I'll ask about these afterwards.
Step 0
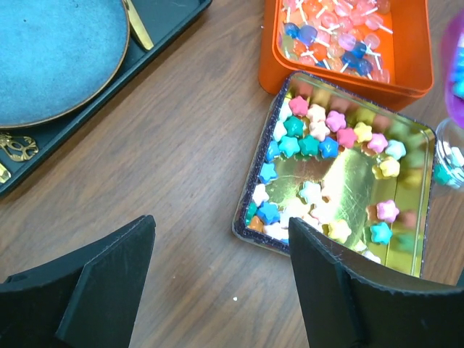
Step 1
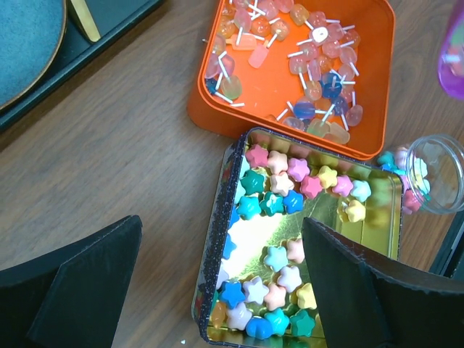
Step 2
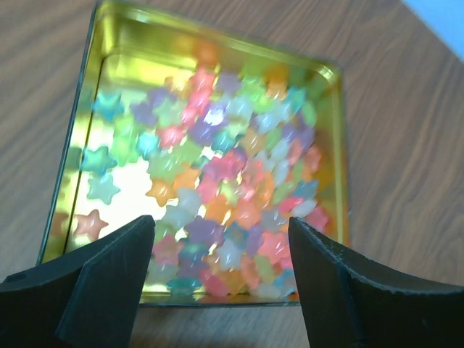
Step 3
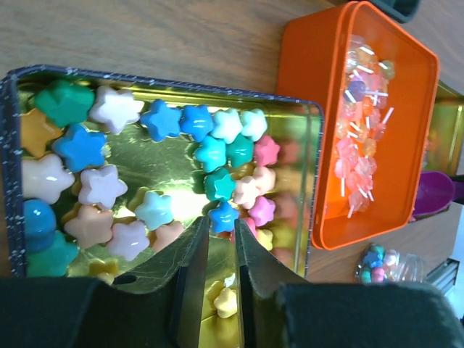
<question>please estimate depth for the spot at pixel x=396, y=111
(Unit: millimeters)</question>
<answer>Approx. 328 mm.</answer>
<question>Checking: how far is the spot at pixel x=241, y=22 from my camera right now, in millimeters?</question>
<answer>Approx. 200 mm.</answer>
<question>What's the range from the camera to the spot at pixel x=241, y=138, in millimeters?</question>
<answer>Approx. 198 mm.</answer>
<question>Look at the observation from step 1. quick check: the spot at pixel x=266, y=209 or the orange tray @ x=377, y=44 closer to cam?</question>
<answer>The spot at pixel x=266, y=209.</answer>
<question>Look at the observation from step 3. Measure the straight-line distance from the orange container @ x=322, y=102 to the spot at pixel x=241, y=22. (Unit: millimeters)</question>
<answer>Approx. 81 mm.</answer>
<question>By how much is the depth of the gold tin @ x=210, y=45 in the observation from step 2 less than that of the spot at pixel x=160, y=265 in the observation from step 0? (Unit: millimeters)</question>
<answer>55 mm.</answer>
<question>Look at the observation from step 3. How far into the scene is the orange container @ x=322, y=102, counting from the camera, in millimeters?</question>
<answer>Approx. 198 mm.</answer>
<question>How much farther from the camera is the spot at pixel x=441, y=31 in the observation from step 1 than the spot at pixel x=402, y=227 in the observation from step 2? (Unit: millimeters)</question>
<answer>151 mm.</answer>
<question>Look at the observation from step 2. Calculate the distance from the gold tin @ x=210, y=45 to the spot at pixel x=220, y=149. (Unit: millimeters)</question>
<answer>Approx. 76 mm.</answer>
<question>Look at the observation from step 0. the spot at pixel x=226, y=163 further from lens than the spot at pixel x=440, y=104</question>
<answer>No.</answer>
